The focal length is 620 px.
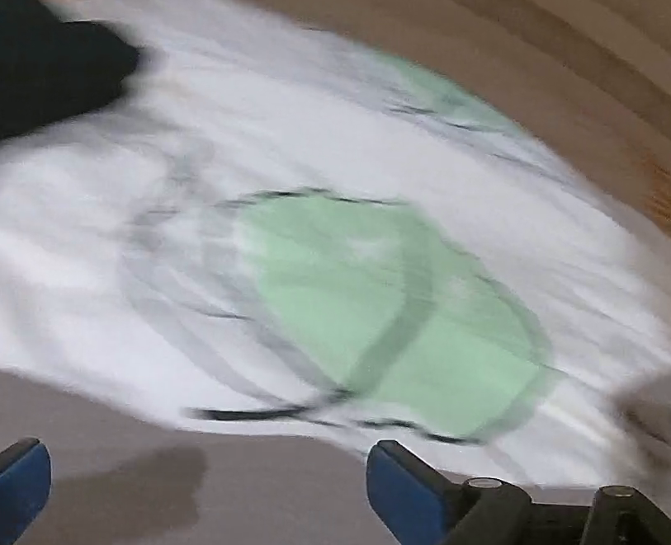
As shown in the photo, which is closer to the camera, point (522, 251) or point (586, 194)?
point (522, 251)

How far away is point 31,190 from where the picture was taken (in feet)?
0.994

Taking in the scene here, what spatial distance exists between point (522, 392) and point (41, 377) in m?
0.280

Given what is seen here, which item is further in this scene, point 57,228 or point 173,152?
point 173,152

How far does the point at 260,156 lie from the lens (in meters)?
0.457

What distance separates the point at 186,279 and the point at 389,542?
16.2 cm

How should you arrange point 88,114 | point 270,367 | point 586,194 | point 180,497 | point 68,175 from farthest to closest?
point 586,194, point 88,114, point 68,175, point 270,367, point 180,497

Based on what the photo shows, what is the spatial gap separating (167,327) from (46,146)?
15.6 cm

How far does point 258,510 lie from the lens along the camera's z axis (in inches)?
8.24

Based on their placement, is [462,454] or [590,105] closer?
[462,454]

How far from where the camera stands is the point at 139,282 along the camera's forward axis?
28.4 centimetres

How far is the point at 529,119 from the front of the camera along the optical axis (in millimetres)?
837

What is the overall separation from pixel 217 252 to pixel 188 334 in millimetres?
76

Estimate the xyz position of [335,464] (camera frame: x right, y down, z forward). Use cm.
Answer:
(0.2, 7.7, 24.1)

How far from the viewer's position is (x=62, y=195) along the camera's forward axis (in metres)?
0.309

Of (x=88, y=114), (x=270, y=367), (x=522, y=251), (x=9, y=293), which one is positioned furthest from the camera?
(x=522, y=251)

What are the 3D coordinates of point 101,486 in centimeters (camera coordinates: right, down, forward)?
(-7.8, 7.4, 18.9)

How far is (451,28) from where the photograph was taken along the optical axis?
0.980 m

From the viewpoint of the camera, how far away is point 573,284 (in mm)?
531

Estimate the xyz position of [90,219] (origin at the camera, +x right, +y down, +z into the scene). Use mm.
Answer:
(-128, -29, 304)

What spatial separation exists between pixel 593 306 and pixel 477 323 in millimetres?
171

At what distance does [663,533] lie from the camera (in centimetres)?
8.1

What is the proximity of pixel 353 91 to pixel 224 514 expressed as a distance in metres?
0.526
